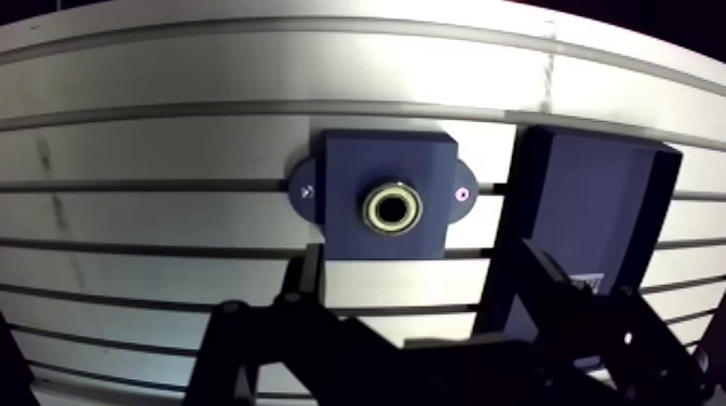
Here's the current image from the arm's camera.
1. Please report the distance between the lens and the surface at (42, 77).
Maybe 21.6 centimeters.
2. Depth check: is the surface at (132, 66) in front of the surface at (182, 378) from the camera's point of view?
Yep.
3. Work out how far the surface at (70, 46) is from the camera's viewpoint.
It's roughly 21.5 centimeters from the lens.
